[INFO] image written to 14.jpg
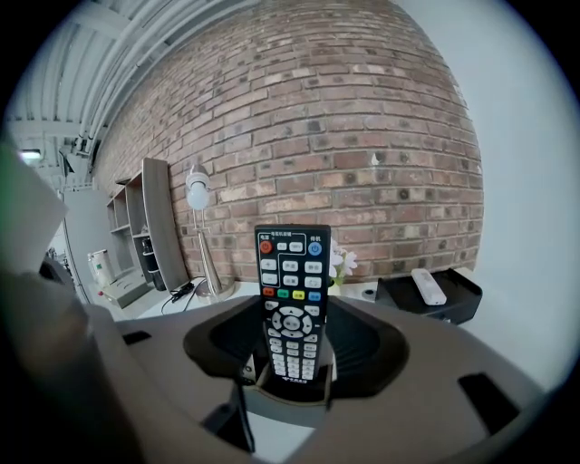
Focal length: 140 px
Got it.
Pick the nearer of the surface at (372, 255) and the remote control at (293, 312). The remote control at (293, 312), it seems.
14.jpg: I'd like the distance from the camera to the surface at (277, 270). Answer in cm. Roughly 9.2 centimetres from the viewpoint.
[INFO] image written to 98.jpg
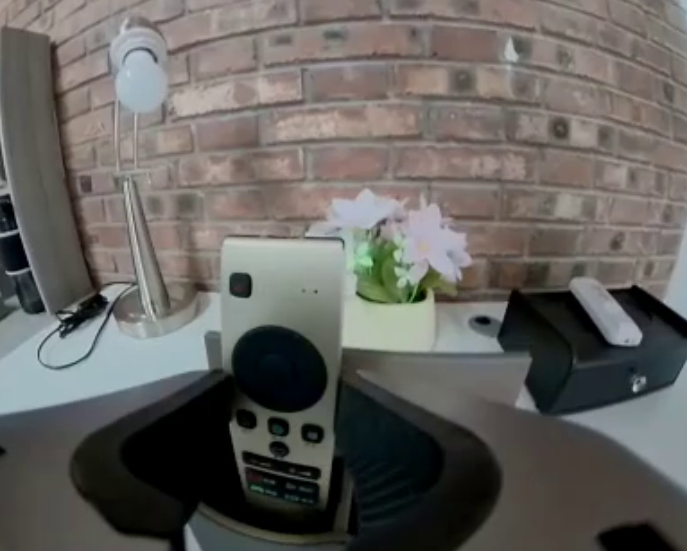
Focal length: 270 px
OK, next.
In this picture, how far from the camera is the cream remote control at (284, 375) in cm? That's 9.5 centimetres.
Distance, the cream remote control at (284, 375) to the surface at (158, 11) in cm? I'd say 57.1 centimetres.
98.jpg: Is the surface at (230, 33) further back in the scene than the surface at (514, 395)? yes
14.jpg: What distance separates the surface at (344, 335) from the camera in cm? 6.9 centimetres or so.
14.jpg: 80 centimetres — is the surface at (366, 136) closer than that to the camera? yes
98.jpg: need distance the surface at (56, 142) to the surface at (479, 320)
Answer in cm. Just about 88.3 centimetres.
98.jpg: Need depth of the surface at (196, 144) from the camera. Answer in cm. Estimated at 36.7 centimetres.
